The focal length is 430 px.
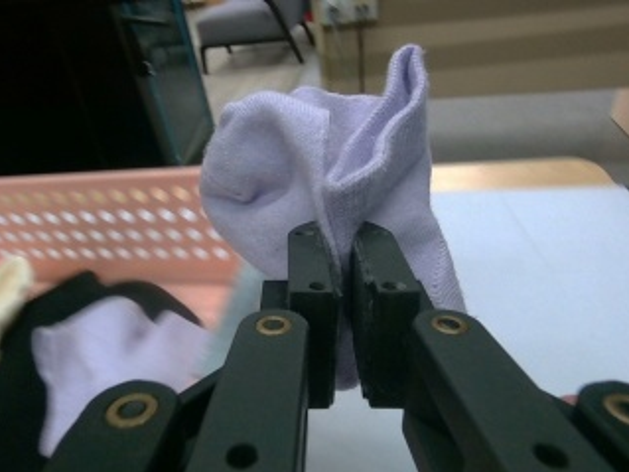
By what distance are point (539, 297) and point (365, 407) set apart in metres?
0.124

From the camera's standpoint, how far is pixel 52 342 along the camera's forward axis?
20.7 cm

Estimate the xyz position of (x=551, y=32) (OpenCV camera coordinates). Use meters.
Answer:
(0.689, -0.593, 1.260)

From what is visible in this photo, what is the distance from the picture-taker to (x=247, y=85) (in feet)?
9.265

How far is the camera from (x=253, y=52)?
350.4 centimetres

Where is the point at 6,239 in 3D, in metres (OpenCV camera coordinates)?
(-0.230, 0.003, 0.312)

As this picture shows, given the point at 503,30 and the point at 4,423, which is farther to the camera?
the point at 503,30

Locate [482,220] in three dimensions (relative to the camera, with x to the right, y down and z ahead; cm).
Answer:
(12.3, -1.2, 31.8)

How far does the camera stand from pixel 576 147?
64.80 inches

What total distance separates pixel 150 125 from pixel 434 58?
966mm

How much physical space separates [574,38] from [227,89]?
2082 mm

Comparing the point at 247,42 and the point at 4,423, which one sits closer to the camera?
the point at 4,423

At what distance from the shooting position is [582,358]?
21.9cm

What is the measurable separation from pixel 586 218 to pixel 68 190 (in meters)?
0.355

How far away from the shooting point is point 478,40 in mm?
1294

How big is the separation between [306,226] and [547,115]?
2.115 metres

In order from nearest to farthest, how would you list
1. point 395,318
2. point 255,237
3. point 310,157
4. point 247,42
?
point 395,318
point 310,157
point 255,237
point 247,42

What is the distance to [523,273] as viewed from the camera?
0.888 feet

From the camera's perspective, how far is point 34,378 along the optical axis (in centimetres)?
20.2

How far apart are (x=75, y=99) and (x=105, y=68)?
0.435 feet

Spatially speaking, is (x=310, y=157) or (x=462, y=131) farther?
(x=462, y=131)

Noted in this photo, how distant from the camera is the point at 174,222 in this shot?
279 millimetres

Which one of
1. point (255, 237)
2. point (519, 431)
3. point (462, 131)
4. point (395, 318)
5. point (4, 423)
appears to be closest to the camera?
point (519, 431)
